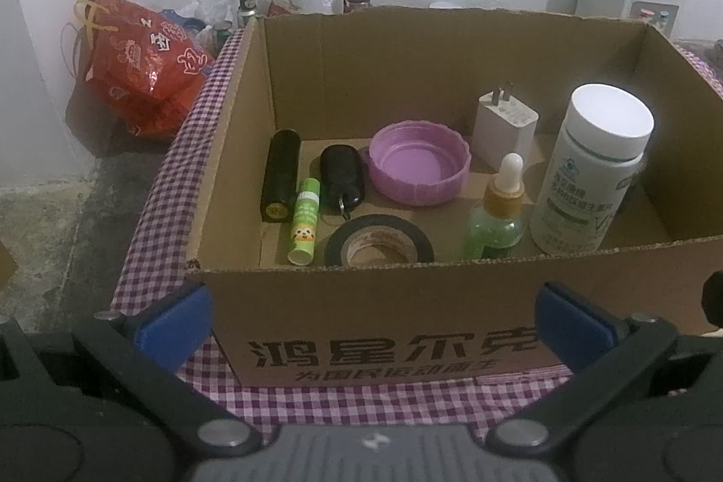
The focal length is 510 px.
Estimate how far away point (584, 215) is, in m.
0.355
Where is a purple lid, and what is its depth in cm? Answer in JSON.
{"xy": [420, 163], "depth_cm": 47.8}
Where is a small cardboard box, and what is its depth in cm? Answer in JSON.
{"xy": [712, 202], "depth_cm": 32.7}
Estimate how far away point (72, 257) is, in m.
1.026
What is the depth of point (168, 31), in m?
1.080
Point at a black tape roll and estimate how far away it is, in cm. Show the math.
Position in the image: (375, 230)
Edge pixels: (327, 241), (427, 237)
Span in the image = √((427 - 327)² + (241 - 237)²) = 100 px
Actual span ≈ 8.0 cm
Depth = focal length × actual span / span in the image = 510 × 8.0 / 100 = 40.8 cm
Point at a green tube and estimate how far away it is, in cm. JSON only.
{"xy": [307, 206], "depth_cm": 44.1}
